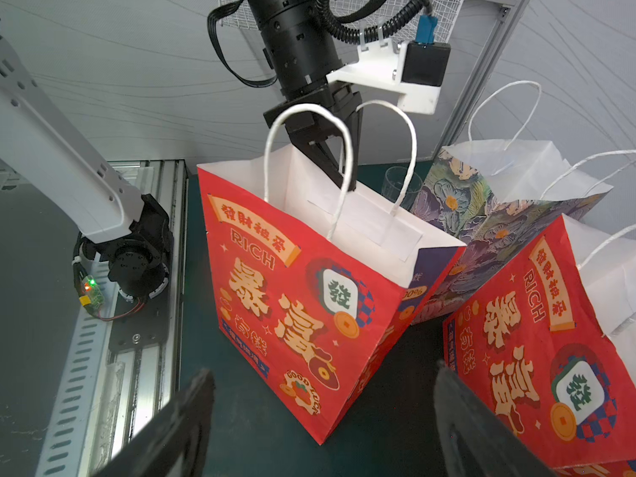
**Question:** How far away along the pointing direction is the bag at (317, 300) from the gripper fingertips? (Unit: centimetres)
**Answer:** 11.9 cm

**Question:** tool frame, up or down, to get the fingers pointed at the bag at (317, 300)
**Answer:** down

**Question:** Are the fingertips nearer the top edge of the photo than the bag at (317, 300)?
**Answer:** no

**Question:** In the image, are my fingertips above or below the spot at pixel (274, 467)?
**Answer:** above

